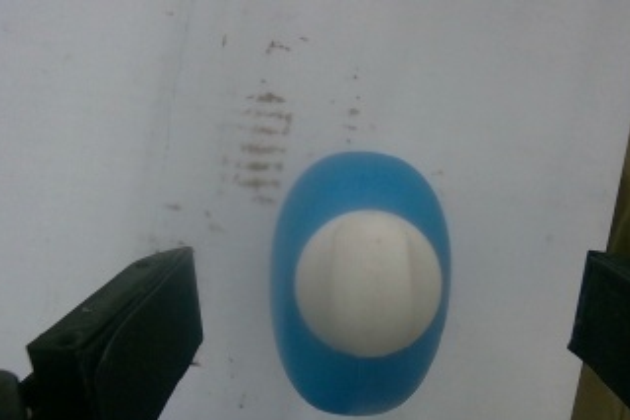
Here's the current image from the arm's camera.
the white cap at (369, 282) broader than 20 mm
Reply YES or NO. YES
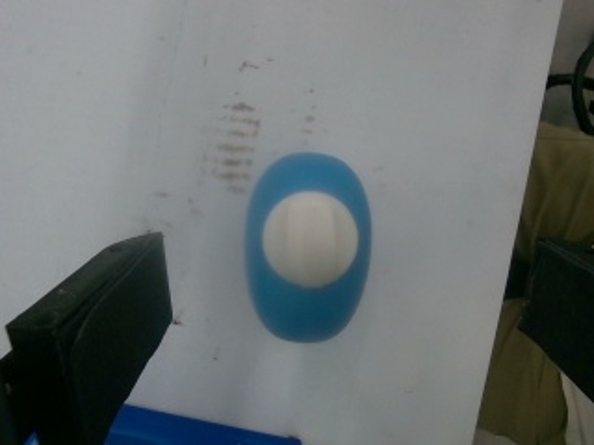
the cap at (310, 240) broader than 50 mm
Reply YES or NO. NO
